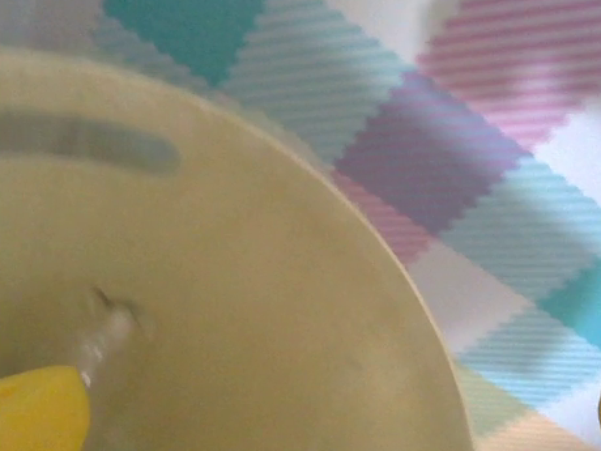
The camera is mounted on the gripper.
**depth check: the surface at (106, 97) beyond the surface at (32, 9)? (yes/no)**
No

**For the surface at (410, 369) and the surface at (443, 115), which is farther from the camera?**
The surface at (443, 115)

**How much distance separates the camera from the surface at (275, 178)?**
248 mm

**The surface at (275, 178) and the surface at (410, 369): distance?**
107 mm

**distance camera the surface at (515, 111)**
280 mm

